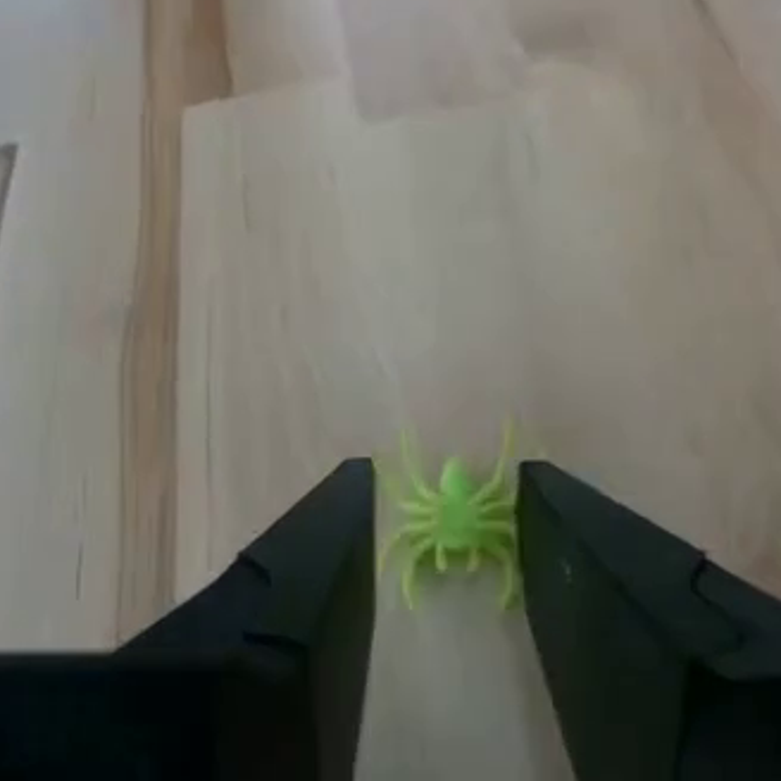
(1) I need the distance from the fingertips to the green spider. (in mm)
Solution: Measured at the fingertips, my distance to the green spider is 16 mm.
